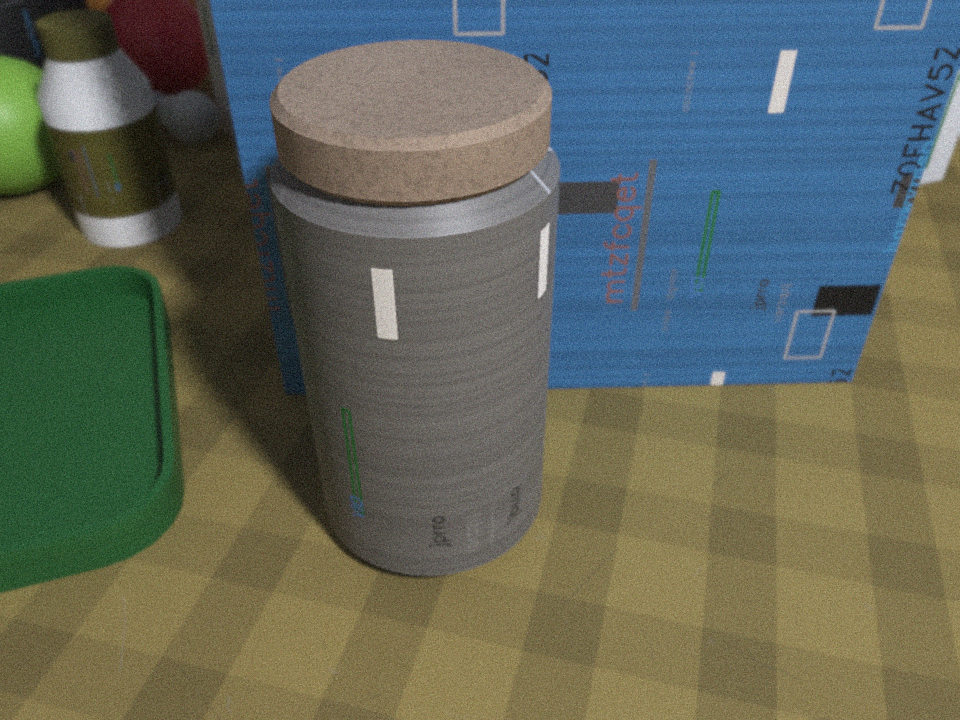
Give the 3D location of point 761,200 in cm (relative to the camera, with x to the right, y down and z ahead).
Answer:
(9.0, -5.1, 27.3)

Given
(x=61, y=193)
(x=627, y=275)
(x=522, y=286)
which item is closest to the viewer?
(x=522, y=286)

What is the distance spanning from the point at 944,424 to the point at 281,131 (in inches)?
9.92

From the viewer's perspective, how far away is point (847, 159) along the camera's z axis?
265mm

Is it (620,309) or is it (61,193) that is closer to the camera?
(620,309)

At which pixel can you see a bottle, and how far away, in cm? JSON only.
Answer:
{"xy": [105, 132], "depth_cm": 37.1}

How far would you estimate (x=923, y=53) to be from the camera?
0.806 ft

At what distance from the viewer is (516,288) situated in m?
0.196

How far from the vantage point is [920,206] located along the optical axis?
0.431 metres

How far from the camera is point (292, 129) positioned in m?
0.177

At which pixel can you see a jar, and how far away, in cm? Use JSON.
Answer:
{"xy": [421, 291], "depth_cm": 18.6}

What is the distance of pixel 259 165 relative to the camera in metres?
0.261

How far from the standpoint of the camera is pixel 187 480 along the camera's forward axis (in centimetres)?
28.5

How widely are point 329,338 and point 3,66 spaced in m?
0.319

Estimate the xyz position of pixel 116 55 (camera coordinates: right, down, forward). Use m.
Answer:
(-0.157, -0.132, 0.369)

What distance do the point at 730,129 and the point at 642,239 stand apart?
0.144 ft

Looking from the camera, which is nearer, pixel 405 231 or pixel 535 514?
pixel 405 231

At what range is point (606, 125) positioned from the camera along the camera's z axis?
25.6 centimetres

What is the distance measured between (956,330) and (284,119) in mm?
293
